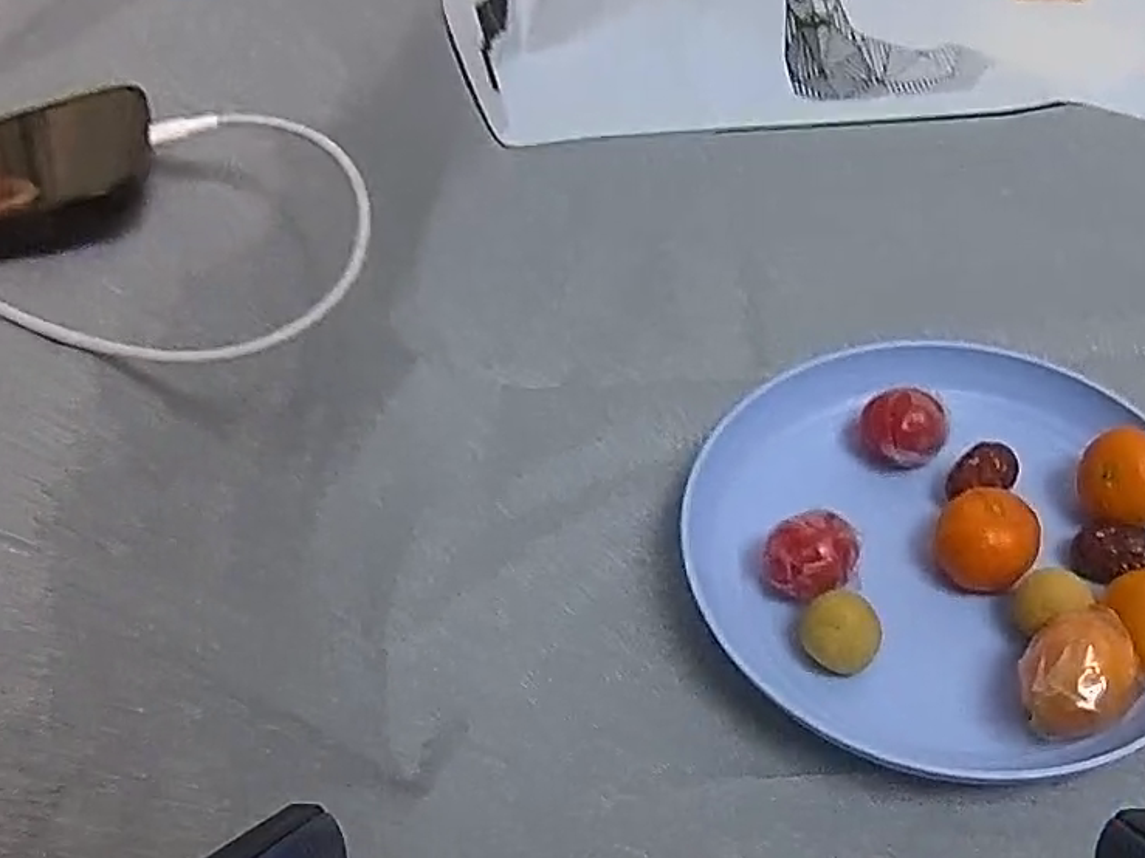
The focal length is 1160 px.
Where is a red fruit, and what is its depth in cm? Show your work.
Location: (809, 550)
Edge pixels: (765, 576), (856, 532)
Apparent size = √((856 - 765)² + (576 - 532)²) = 101 px
Physical size ≈ 3.4 cm
Depth = focal length × physical size / apparent size = 1160 × 3.4 / 101 = 39.0 cm
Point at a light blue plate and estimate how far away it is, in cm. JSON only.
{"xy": [938, 705], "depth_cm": 36.9}
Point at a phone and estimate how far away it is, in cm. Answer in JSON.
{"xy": [44, 180], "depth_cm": 28.7}
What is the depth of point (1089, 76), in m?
0.646
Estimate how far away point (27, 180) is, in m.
0.286
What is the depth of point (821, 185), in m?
0.573
